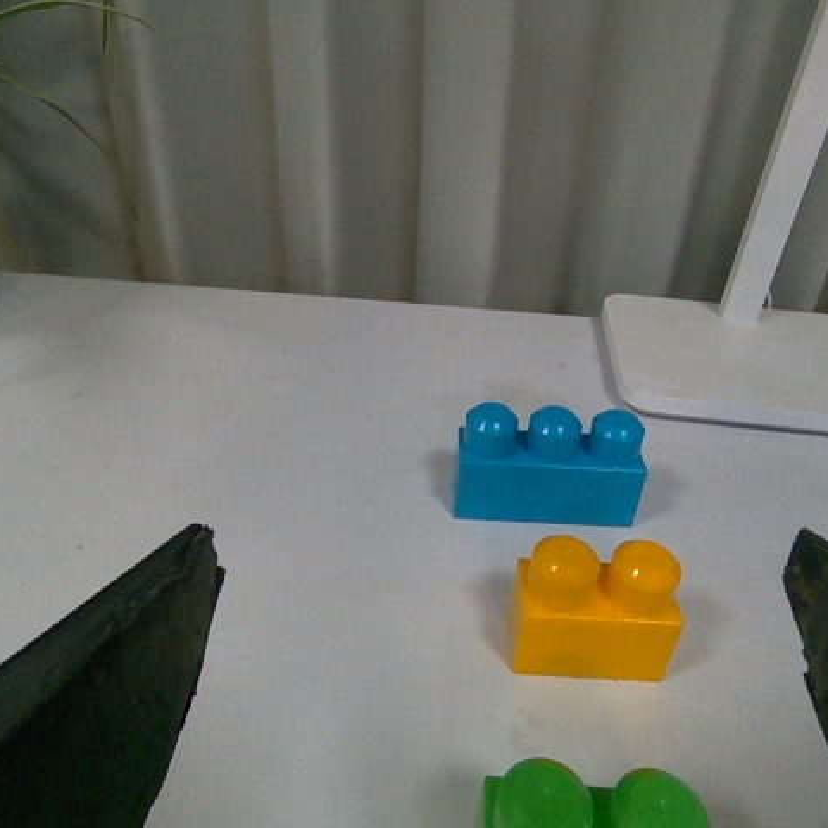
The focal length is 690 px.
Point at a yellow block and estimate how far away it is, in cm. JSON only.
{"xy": [590, 620], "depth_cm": 27.5}
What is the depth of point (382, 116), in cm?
60.6
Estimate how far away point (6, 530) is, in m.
0.355
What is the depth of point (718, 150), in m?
0.588
